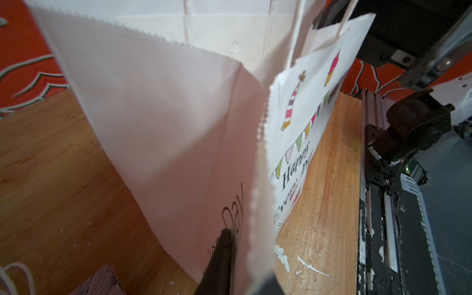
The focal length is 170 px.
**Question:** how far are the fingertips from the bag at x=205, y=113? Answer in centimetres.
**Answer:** ~6.8cm

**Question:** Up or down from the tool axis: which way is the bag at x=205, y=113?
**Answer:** up

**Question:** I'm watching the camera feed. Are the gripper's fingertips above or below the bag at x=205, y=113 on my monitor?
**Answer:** below

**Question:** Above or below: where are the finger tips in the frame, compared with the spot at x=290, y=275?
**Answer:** above

